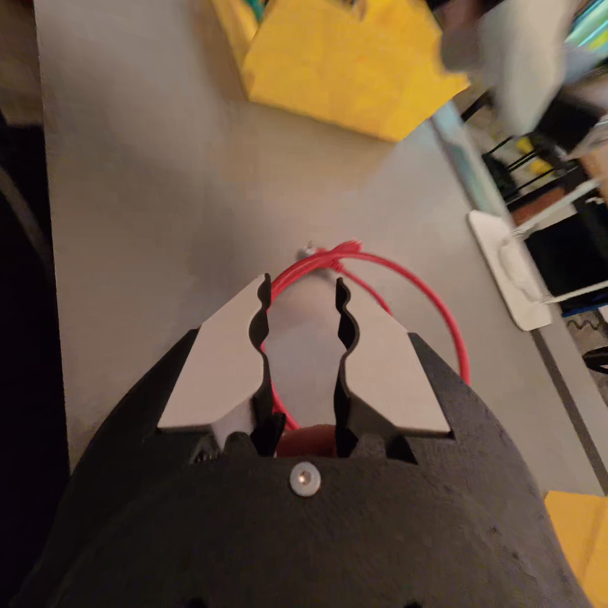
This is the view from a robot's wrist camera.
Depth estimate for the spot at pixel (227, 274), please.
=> 19 cm
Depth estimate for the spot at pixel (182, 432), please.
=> 6 cm
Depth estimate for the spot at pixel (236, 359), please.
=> 8 cm
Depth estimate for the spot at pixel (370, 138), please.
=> 38 cm
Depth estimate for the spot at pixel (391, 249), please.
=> 31 cm
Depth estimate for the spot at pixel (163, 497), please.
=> 5 cm
